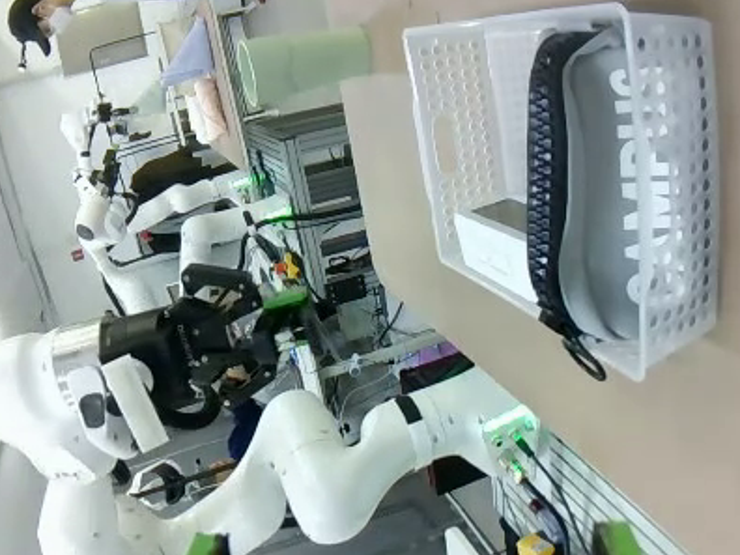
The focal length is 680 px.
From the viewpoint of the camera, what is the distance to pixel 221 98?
6.966ft

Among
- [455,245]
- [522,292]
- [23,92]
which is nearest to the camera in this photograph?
[522,292]

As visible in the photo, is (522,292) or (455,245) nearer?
(522,292)

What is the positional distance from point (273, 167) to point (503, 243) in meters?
1.982

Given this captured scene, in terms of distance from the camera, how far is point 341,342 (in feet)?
8.735

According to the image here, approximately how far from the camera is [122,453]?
542 mm

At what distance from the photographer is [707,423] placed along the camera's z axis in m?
0.424

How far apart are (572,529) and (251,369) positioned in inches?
24.12

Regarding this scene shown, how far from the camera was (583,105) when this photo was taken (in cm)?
37.2

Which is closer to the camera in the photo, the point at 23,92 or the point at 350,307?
the point at 350,307

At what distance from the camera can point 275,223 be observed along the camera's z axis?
2.255 meters

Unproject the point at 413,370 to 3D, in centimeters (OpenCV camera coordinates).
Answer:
(17.0, 35.9, 258.0)

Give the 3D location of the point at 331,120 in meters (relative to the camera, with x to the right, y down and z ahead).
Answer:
(-0.159, -0.654, 2.753)

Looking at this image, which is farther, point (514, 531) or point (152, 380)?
point (514, 531)

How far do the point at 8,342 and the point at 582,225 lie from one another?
1.669ft

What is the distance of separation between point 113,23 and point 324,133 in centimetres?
363.6

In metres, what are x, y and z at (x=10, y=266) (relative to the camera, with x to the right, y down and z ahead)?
(-2.812, -0.134, 4.775)

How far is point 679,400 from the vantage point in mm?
452

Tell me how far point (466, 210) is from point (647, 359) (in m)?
0.235

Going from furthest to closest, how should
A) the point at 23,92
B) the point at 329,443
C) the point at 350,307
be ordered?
the point at 23,92, the point at 350,307, the point at 329,443

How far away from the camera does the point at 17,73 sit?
499.7 cm

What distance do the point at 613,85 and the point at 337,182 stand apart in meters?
2.209

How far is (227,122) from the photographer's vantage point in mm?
2148
